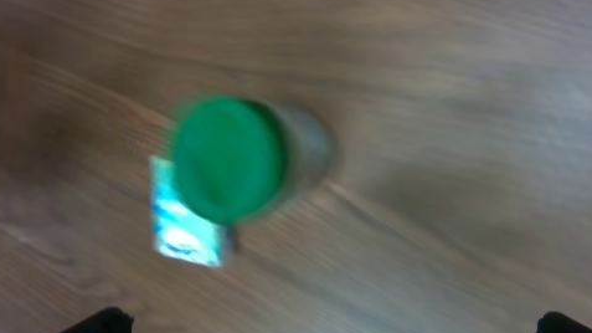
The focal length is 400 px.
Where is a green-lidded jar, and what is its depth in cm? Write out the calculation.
Position in the image: (251, 145)
Edge pixels: (237, 224), (260, 100)
Span in the image = sqrt((260 - 237)^2 + (224 - 100)^2) = 126 px
Real span: about 6.4 cm
Depth = focal length * real span / span in the image = 400 * 6.4 / 126 = 20.3 cm
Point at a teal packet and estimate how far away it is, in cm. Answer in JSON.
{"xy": [192, 240], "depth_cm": 28.3}
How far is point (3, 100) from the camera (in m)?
0.383
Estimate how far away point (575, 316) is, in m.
0.230
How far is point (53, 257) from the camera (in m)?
0.380
